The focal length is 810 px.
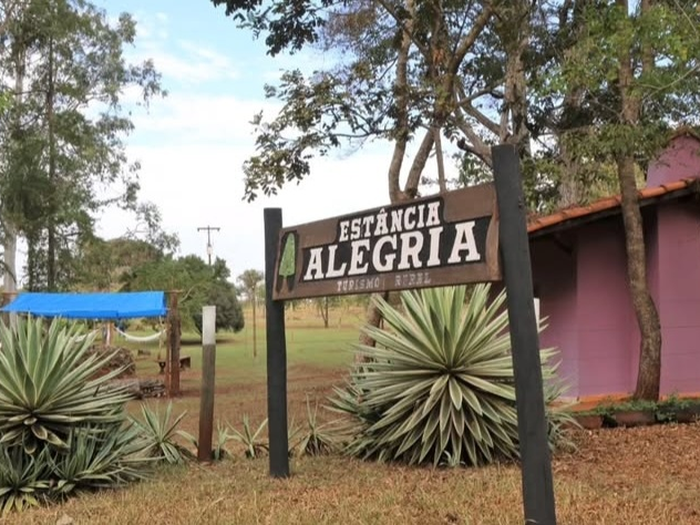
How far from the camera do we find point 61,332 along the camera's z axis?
278 inches

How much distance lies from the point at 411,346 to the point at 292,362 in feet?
69.2

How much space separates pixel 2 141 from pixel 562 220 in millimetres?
24141

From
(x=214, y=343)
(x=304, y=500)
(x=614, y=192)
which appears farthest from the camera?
(x=614, y=192)

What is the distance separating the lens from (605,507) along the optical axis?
189 inches

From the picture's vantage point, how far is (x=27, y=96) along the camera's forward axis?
1176 inches

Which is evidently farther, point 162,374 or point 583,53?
point 162,374

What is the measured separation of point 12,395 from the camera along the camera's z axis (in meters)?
6.37

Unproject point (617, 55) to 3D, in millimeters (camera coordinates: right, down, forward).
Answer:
(3055, -2359, 9227)

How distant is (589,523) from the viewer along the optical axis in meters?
4.46

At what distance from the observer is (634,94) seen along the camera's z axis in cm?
935

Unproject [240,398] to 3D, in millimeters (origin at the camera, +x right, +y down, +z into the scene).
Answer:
(-2239, 2785, 16578)

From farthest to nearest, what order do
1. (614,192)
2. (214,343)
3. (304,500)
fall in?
(614,192) > (214,343) > (304,500)

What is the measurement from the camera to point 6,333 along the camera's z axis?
6684 millimetres

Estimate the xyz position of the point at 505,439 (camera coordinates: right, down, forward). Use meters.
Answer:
(1.29, 1.47, 6.72)

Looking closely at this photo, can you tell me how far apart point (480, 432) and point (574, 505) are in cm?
177

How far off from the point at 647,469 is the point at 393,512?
2880 mm

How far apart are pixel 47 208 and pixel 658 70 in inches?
941

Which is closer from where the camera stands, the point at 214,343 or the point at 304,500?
the point at 304,500

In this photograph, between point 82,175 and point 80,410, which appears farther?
point 82,175

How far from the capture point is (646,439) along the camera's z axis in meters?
8.46

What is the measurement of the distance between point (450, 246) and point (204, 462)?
12.1ft

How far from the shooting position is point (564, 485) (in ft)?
18.0
